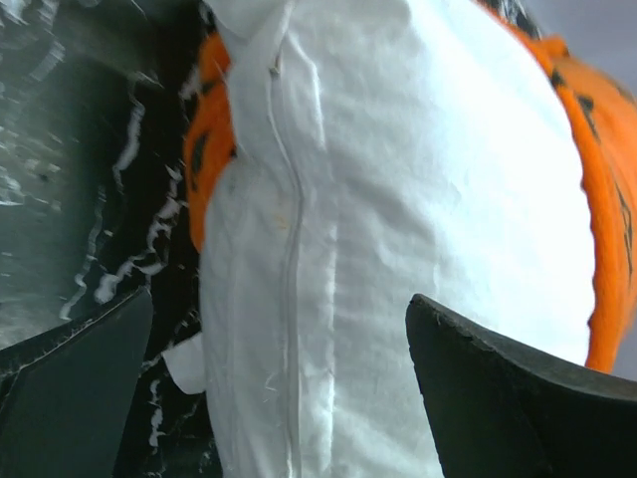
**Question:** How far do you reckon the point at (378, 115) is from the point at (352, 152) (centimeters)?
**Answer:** 2.0 centimeters

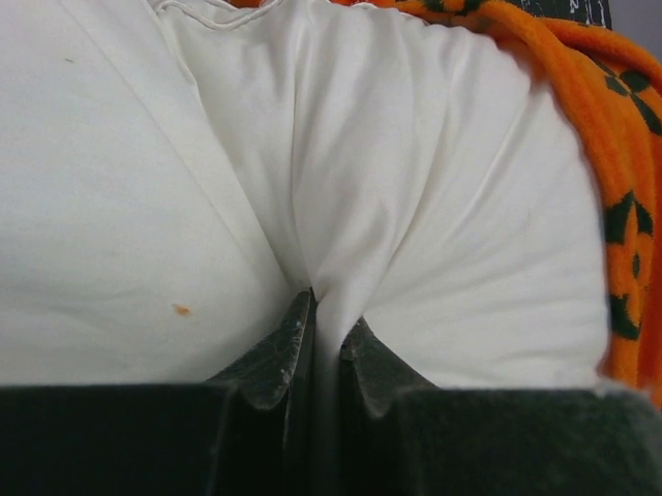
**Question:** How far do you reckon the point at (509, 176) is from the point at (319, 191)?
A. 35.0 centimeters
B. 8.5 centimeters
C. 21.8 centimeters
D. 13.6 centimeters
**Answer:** B

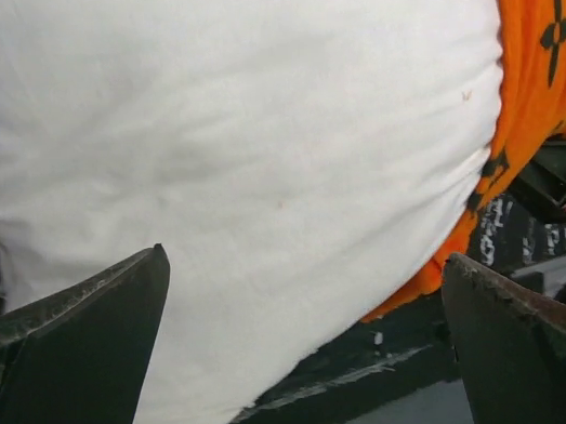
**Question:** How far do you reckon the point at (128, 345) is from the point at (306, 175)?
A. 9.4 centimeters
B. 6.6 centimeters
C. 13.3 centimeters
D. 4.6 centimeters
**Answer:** C

